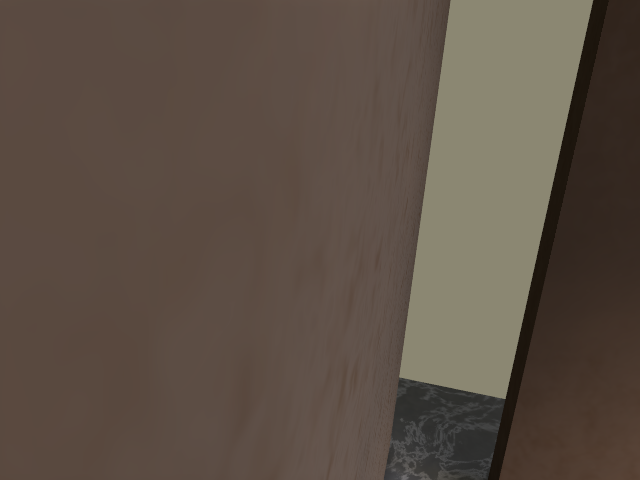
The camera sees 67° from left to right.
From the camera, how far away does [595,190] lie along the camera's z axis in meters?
1.310

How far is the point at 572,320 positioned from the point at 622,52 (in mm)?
734

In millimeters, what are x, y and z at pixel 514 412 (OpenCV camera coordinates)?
(622, 552, 1557)

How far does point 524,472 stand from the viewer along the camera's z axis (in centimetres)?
161.0

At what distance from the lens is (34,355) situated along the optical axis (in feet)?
0.224

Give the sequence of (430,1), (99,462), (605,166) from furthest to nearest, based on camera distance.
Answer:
(605,166) → (430,1) → (99,462)

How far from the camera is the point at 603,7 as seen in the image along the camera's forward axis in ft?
3.998

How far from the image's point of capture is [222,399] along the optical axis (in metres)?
0.139

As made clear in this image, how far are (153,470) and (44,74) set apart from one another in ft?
0.274

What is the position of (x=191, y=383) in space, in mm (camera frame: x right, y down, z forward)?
(-31, 35, 118)

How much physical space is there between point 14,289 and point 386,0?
1.028 feet

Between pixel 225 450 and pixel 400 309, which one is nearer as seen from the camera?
pixel 225 450

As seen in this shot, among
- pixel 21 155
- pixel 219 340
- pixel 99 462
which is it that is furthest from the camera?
pixel 219 340

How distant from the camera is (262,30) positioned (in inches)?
5.09

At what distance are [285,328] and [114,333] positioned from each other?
112 millimetres

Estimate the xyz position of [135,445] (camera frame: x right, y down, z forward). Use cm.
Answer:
(-3.7, 4.1, 9.7)

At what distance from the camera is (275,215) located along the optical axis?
161mm

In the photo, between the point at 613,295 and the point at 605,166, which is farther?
the point at 613,295

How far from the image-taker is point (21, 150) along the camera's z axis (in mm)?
61

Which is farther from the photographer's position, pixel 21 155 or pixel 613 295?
pixel 613 295

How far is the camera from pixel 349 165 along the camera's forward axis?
0.275 m

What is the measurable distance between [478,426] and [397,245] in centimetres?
169.9

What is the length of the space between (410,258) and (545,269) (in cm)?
43.5
